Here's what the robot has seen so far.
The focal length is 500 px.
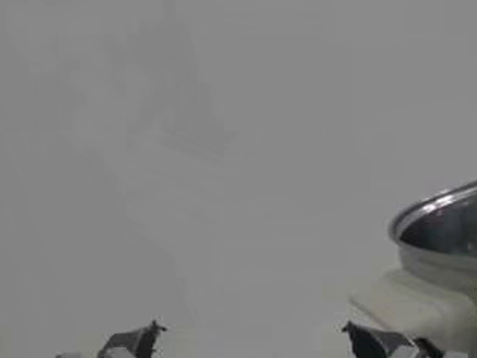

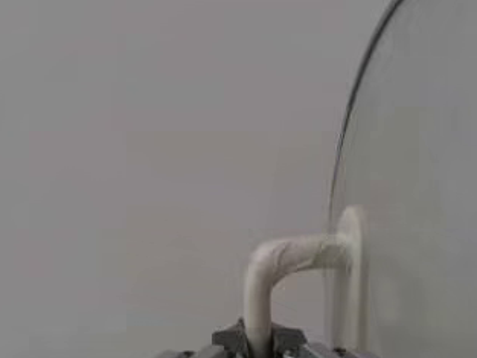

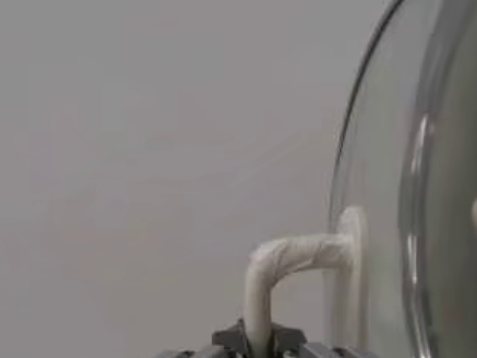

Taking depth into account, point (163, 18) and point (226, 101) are 110 millimetres apart.
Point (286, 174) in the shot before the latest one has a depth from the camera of 537 millimetres.
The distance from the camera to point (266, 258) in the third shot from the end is 626 millimetres.
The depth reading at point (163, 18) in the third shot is 548 millimetres.
